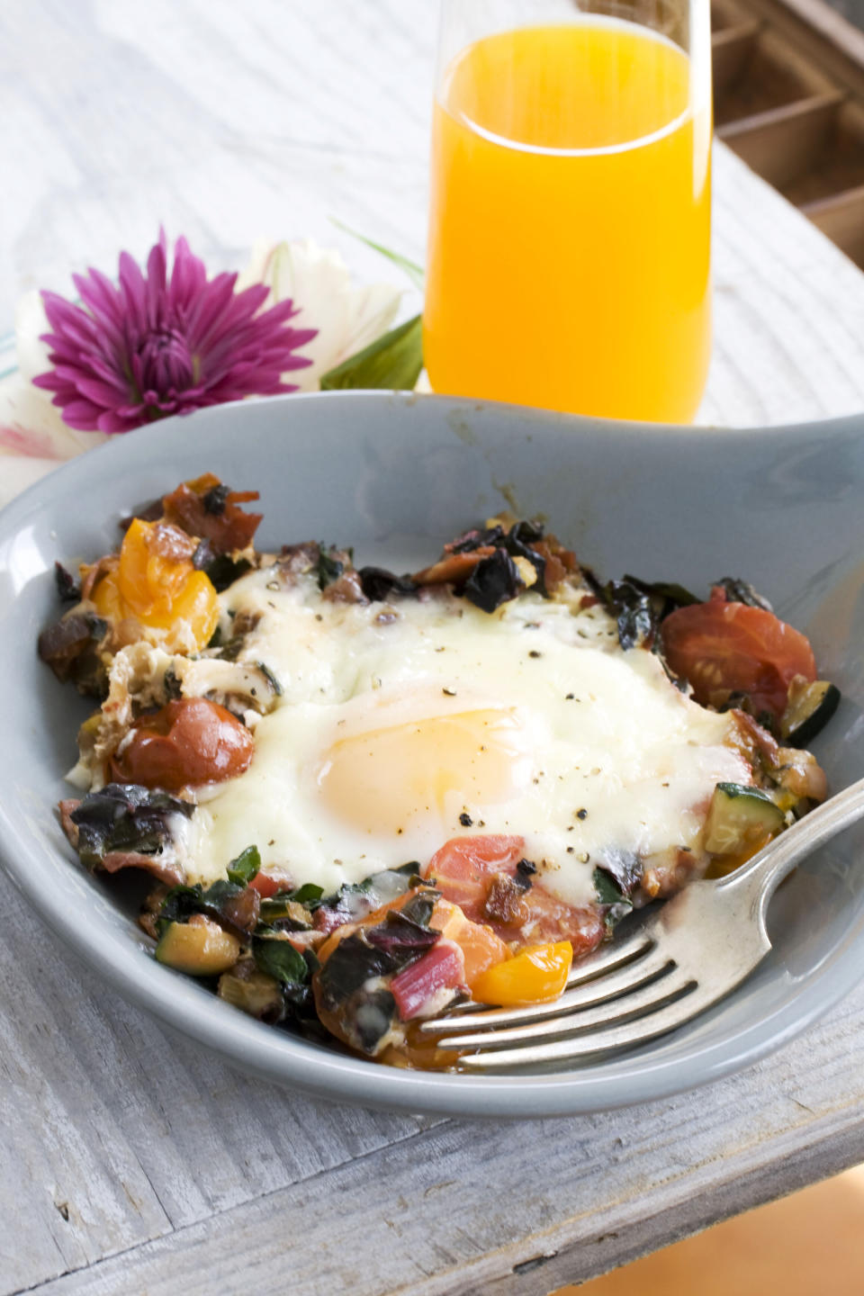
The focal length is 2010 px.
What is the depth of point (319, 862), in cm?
38.2
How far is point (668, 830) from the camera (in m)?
0.388
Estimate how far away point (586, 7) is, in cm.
44.6
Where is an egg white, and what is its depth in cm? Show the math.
Position in the image: (454, 738)
Edge pixels: (256, 733), (731, 745)
Apparent size = √((731 - 256)² + (745 - 733)²) = 475 px
True size ≈ 9.4 cm
Distance from the camera = focal length · true size / apparent size = 2010 · 9.4 / 475 = 39.8 cm
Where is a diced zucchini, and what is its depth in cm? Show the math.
Position in the image: (197, 948)
Edge pixels: (158, 944), (238, 951)
Apparent size = √((238 - 158)² + (951 - 944)²) = 80 px
True size ≈ 1.5 cm
Distance from the camera = focal length · true size / apparent size = 2010 · 1.5 / 80 = 37.7 cm
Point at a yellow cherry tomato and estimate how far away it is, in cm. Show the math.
Position in the image: (159, 585)
Edge pixels: (122, 545), (209, 639)
Apparent size = √((209 - 122)² + (639 - 545)²) = 128 px
True size ≈ 2.7 cm
Distance from the camera = focal length · true size / apparent size = 2010 · 2.7 / 128 = 42.4 cm
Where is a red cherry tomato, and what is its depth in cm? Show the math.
Position in the image: (736, 653)
Edge pixels: (662, 630), (815, 677)
Apparent size = √((815 - 662)² + (677 - 630)²) = 160 px
True size ≈ 3.4 cm
Distance from the camera = focal length · true size / apparent size = 2010 · 3.4 / 160 = 42.7 cm
